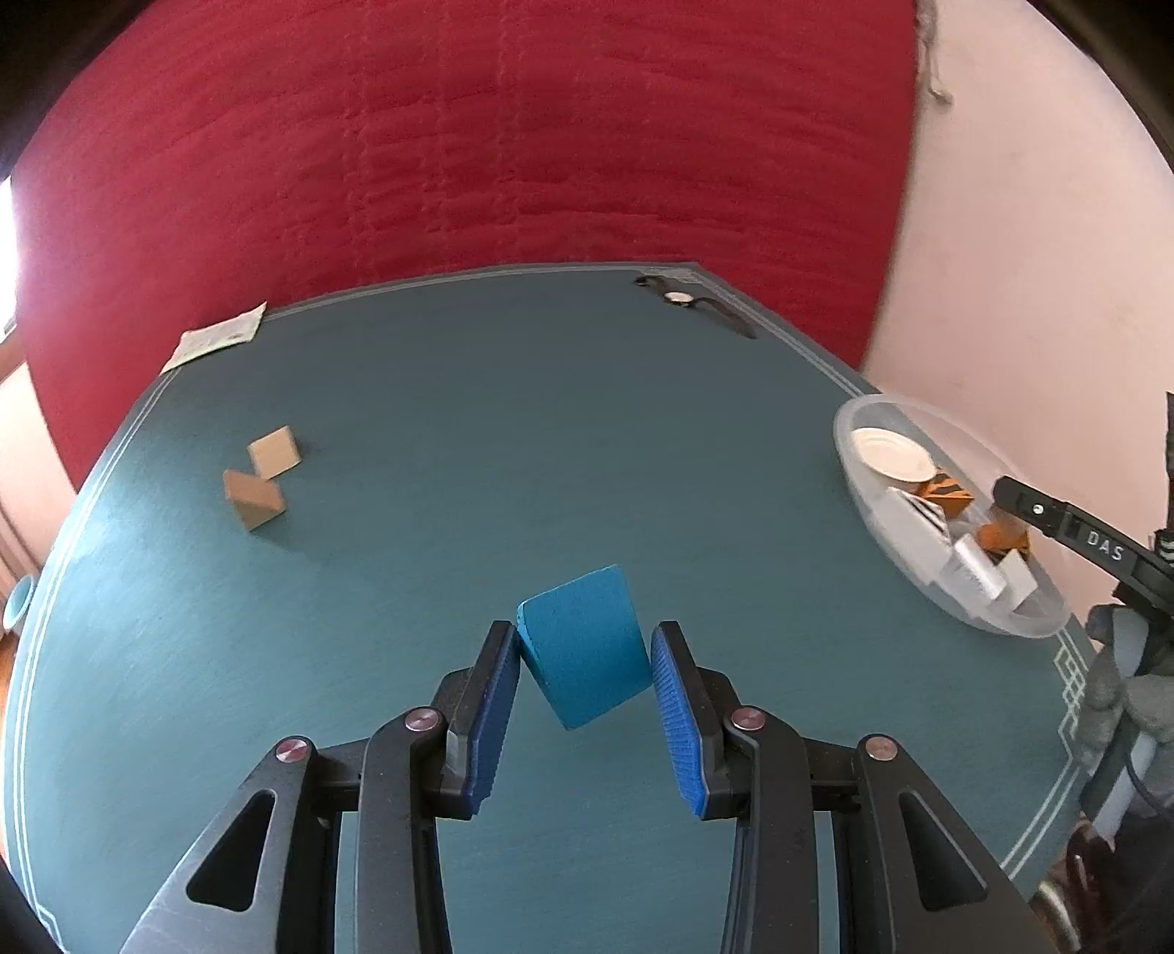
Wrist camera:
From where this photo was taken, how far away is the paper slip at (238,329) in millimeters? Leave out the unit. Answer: 404
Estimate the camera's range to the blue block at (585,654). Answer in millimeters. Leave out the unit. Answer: 112
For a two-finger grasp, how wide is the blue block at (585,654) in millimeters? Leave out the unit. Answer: 31
